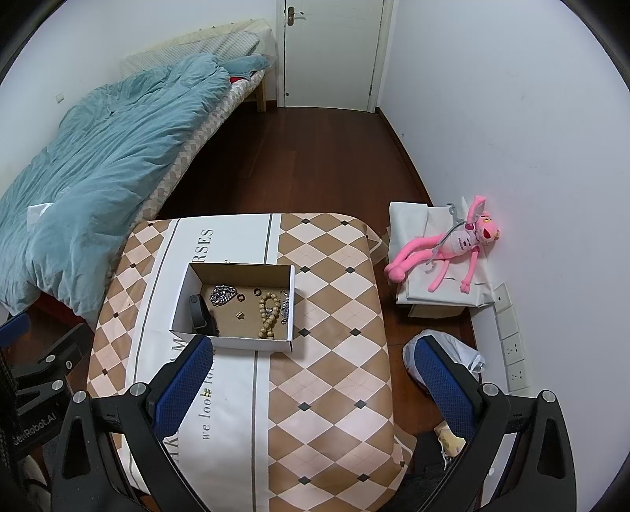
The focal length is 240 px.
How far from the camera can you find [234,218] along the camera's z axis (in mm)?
508

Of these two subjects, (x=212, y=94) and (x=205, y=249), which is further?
(x=212, y=94)

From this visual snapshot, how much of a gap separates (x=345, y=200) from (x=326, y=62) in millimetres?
1436

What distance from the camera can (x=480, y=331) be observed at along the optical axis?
2.317 ft

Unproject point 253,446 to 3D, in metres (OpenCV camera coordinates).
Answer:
(-0.087, 0.259, 0.276)

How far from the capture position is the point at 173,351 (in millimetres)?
344

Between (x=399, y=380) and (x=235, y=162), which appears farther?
(x=235, y=162)

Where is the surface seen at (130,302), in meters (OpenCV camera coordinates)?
(-0.365, 0.068, 0.382)

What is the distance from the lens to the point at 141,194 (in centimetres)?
50.0

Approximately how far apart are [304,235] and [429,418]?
2.419ft

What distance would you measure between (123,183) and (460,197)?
3.810 feet

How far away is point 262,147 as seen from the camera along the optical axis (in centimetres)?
148.1

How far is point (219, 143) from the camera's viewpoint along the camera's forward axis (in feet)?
4.971

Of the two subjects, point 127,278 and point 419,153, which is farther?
point 419,153

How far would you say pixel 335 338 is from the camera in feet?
1.236

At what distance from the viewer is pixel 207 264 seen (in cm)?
36.3

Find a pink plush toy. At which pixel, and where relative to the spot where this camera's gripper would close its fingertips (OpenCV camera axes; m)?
[453,246], offset (0.476, -0.109, 0.602)

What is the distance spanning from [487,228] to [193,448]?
89.8cm
